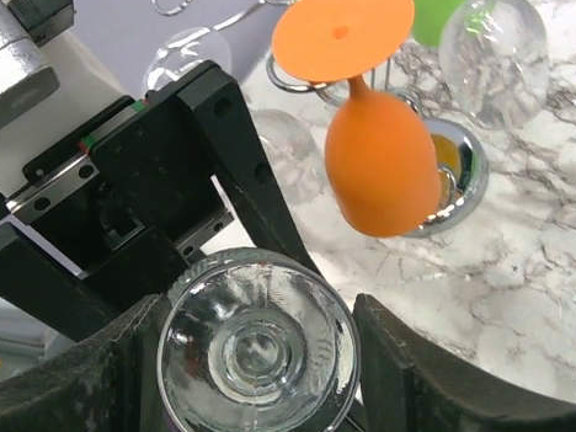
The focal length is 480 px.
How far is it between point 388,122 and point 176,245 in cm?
15.5

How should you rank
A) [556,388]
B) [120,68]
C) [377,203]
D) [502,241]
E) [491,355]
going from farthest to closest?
[120,68] → [502,241] → [491,355] → [556,388] → [377,203]

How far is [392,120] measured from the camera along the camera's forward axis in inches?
12.07

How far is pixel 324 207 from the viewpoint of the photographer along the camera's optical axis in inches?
25.02

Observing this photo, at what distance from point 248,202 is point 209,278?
0.254 feet

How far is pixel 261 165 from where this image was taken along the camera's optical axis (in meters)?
0.204

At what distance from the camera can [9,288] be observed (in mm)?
166

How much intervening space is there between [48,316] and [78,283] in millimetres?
16

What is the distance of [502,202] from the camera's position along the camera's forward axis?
52.2 centimetres

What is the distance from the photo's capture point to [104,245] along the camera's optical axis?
0.694 feet

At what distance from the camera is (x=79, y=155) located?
18.0 centimetres

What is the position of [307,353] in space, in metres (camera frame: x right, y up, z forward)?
(0.005, -0.038, 0.132)

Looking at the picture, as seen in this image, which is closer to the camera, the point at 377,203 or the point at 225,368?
the point at 225,368

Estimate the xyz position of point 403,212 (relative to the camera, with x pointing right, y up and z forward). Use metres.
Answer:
(0.081, 0.002, 0.342)

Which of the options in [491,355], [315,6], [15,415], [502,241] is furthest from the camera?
[502,241]

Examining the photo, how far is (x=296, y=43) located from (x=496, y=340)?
0.362 m

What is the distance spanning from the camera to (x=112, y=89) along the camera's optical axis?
0.182m

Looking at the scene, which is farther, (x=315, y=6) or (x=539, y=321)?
(x=539, y=321)

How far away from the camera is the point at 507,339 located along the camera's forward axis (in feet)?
1.536

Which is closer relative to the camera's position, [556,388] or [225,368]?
[225,368]

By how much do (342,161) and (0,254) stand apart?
0.709ft

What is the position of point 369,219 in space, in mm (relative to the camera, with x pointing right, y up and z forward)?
(59, -3, 350)

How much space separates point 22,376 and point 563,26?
2.143 ft
